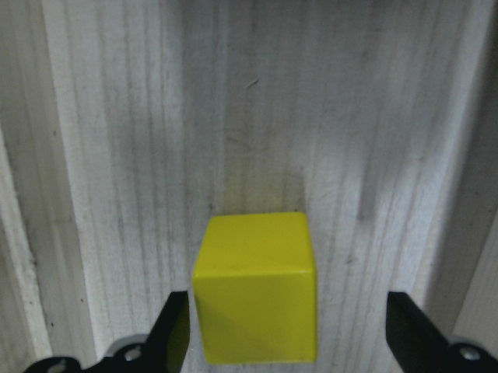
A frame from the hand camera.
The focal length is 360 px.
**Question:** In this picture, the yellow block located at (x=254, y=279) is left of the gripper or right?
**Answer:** left

